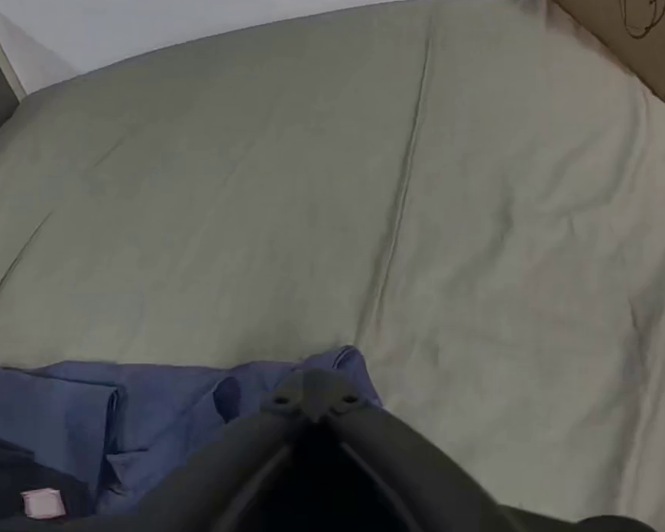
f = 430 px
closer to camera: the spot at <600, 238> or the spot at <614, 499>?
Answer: The spot at <614, 499>.
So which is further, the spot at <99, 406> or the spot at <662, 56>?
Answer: The spot at <662, 56>.
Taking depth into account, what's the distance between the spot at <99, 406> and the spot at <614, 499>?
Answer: Roughly 402 mm.
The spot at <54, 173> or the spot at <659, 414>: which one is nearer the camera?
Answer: The spot at <659, 414>.
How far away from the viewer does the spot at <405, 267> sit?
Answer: Roughly 388 mm.
